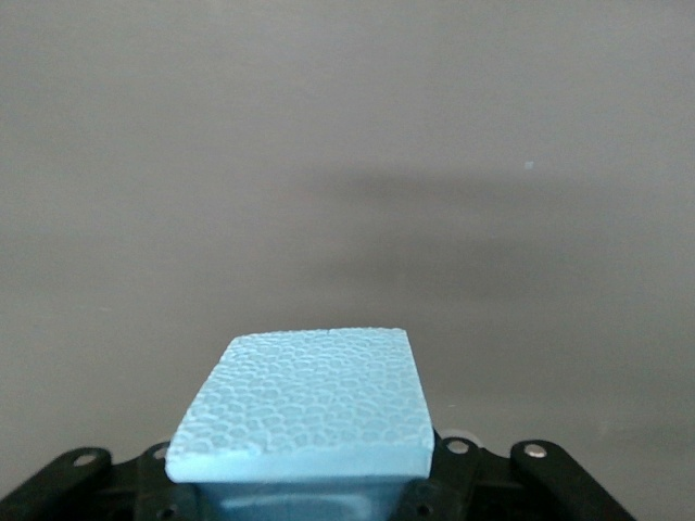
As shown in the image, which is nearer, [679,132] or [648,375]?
[679,132]

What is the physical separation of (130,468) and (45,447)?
70.6 cm

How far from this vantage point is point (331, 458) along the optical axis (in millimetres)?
93

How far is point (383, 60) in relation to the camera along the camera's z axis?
430mm

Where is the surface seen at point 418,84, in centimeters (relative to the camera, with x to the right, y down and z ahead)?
(7.1, -19.0, 44.1)

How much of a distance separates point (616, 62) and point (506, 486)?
19.48 inches

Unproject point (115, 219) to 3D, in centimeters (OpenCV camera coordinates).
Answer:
(-27.6, -5.3, 49.0)

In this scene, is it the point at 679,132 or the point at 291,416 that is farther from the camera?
the point at 679,132

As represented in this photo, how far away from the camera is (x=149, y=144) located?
0.457 meters

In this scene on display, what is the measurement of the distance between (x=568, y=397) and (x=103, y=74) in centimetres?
73.3

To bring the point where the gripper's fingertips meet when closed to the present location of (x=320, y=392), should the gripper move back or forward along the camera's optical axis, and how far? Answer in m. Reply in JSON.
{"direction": "back", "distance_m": 0.052}

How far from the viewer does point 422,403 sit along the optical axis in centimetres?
10.8

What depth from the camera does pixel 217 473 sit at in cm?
9.3

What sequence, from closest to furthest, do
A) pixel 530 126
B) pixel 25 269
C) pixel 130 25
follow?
1. pixel 130 25
2. pixel 530 126
3. pixel 25 269

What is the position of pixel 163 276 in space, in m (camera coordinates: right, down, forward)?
(-0.234, 0.014, 0.523)

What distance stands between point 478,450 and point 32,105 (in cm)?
53.5

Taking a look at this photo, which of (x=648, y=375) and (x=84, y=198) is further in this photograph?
(x=648, y=375)

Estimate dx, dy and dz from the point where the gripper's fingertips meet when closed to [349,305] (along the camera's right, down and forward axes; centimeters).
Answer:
(0.8, -1.0, 38.6)

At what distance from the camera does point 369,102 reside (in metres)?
0.447

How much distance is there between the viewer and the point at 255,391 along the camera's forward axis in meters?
0.113

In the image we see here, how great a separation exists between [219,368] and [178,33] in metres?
0.411

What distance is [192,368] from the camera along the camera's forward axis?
0.584 metres

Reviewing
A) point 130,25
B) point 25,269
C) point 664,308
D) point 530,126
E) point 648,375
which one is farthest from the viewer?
point 648,375

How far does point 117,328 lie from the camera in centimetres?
55.2

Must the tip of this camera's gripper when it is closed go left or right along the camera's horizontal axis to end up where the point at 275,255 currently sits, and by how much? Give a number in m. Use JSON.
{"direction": "left", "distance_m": 0.082}

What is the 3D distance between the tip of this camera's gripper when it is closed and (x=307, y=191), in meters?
0.355

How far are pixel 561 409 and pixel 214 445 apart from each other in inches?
26.70
